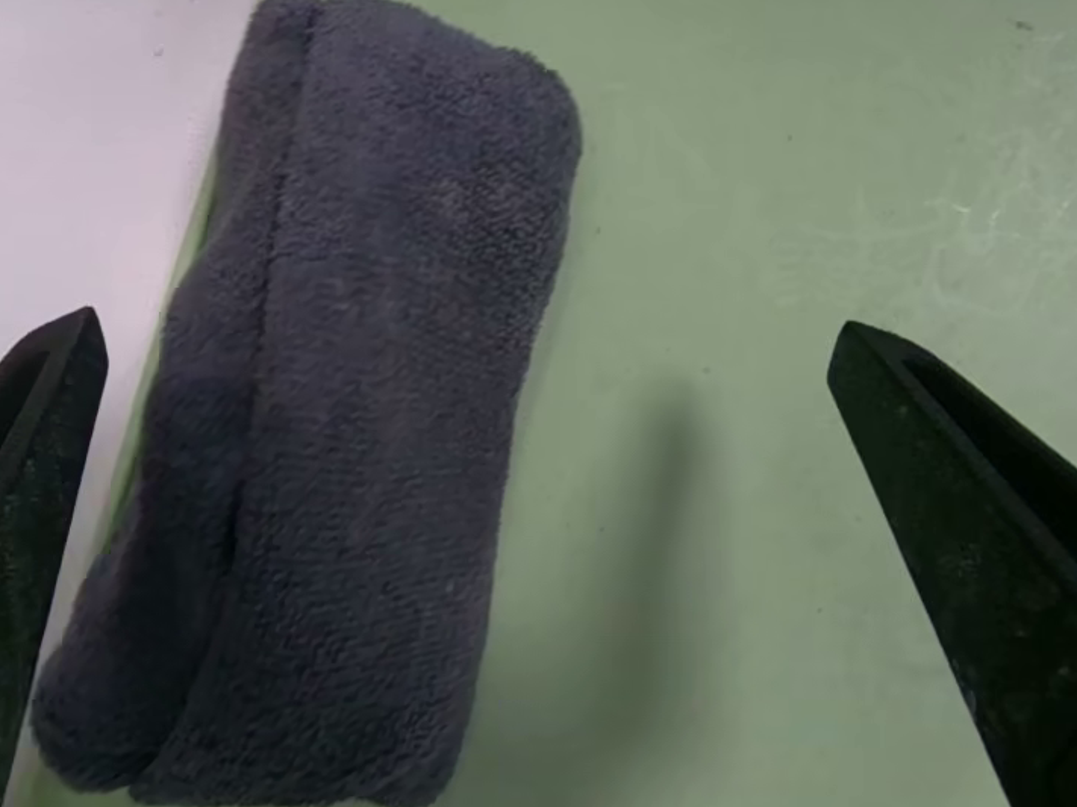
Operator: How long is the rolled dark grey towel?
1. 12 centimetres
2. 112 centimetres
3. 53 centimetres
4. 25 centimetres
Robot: 1. 12 centimetres
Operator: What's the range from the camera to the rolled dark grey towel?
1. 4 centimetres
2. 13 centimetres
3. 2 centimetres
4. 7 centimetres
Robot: 2. 13 centimetres
